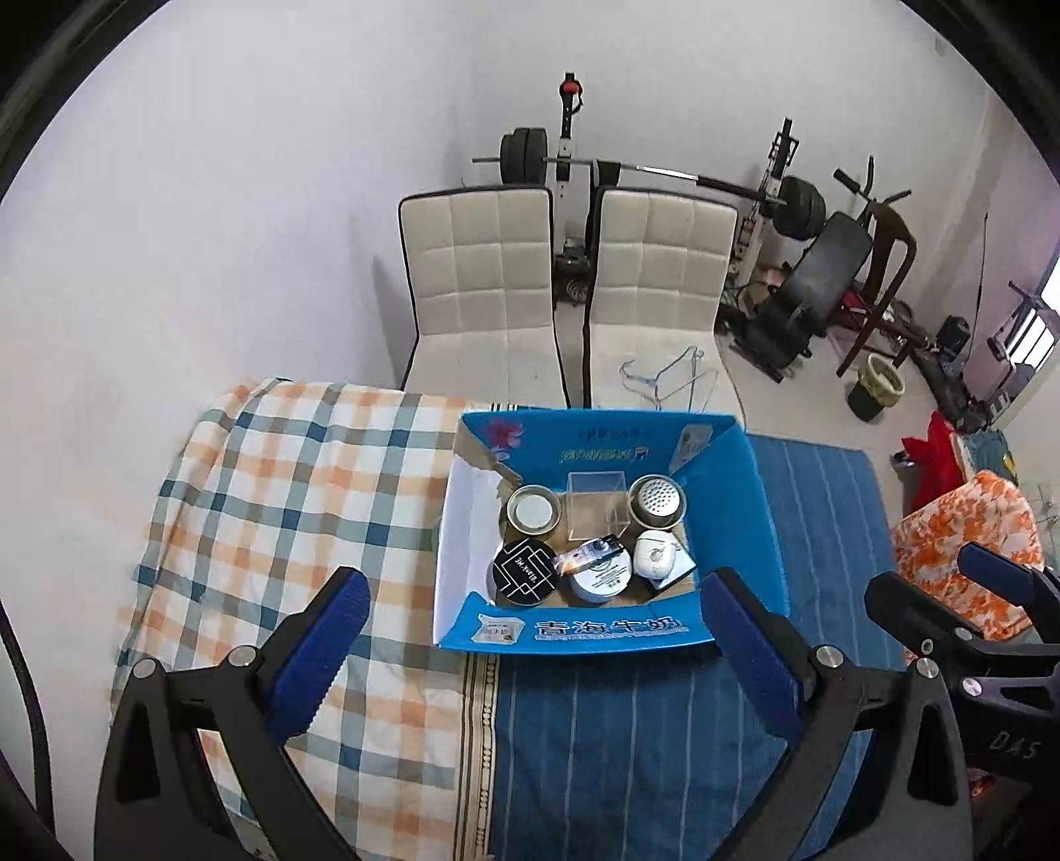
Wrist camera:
**Question:** Which side of the frame, right or left, would you cut away to lose the plaid while keeping the pale lid?
**Answer:** Left

**Question:** The arm must reach the plaid, starting from the pale lid; which direction across the image is that, right or left?
**Answer:** Left

**Question:** If x were measured leftward from the right edge, which of the blue cardboard box @ <748, 503> and the image centre would have the higher x, the object or the centre?
**Answer:** The centre

**Question:** Which border of the frame, left or right, lies furthest from the blue cardboard box @ <748, 503>?
**Answer:** Left

